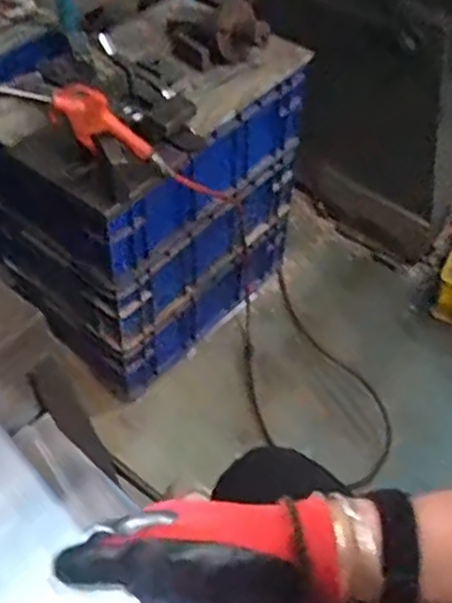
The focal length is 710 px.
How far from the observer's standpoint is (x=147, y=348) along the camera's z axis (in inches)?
48.65

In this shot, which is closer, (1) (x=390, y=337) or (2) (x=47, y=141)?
(2) (x=47, y=141)

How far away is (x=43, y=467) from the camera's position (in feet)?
2.115

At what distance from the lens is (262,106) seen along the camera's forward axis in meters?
1.114

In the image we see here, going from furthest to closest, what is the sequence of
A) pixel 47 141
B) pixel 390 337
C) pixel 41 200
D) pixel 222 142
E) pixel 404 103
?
pixel 390 337 → pixel 404 103 → pixel 222 142 → pixel 41 200 → pixel 47 141

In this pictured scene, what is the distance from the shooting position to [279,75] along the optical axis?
1110 millimetres

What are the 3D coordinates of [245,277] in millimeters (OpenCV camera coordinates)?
(39, -48, 1398)

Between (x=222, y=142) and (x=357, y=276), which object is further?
(x=357, y=276)

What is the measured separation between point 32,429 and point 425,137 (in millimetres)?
996

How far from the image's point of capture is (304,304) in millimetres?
1486

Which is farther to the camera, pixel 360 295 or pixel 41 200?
pixel 360 295

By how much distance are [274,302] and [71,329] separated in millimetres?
414

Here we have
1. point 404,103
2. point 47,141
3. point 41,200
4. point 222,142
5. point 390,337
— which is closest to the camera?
point 47,141

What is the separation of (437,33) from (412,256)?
1.763ft

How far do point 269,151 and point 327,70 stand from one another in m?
0.313

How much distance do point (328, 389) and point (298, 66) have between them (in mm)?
589

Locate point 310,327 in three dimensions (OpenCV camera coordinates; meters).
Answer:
(0.178, 0.055, 1.497)

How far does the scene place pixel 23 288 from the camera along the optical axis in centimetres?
126.7

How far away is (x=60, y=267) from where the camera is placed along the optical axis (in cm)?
113.2

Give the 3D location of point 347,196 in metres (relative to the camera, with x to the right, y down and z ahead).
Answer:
(0.258, -0.224, 1.497)

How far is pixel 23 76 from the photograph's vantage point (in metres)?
1.026

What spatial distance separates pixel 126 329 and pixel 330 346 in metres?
0.501

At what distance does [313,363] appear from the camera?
1374mm
